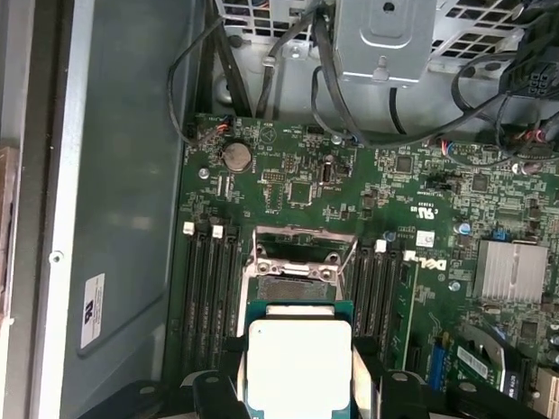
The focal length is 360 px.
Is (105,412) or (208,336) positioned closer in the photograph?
(105,412)

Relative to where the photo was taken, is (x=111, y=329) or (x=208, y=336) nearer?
(x=111, y=329)

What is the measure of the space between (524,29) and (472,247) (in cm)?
15.0

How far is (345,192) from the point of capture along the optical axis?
10.61 inches

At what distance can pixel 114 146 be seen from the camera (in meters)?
0.166

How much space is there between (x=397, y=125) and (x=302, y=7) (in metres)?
0.109

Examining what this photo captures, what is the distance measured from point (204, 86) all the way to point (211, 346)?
0.203 metres

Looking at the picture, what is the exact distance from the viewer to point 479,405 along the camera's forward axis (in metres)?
0.093

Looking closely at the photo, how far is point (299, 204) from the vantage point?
270 mm

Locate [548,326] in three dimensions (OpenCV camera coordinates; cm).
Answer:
(20.8, 9.1, 27.1)

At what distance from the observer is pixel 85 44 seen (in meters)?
0.118

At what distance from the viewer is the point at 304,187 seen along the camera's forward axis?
27.0 cm

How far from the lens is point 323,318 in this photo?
0.145 metres

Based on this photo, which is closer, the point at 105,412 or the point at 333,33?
the point at 105,412

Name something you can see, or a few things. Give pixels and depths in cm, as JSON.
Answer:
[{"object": "cpu", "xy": [298, 368], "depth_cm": 14.2}, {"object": "ribbed silver heat sink", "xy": [510, 269], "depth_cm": 25.8}, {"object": "green motherboard", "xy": [298, 186], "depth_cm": 27.0}, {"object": "socket", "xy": [298, 264], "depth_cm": 26.5}, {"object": "round coin battery", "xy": [238, 156], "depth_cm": 26.3}]

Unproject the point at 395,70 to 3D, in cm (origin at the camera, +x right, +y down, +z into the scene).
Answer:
(6.0, -7.2, 18.4)

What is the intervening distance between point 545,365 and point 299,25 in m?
0.314

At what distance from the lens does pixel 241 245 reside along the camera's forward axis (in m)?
0.271
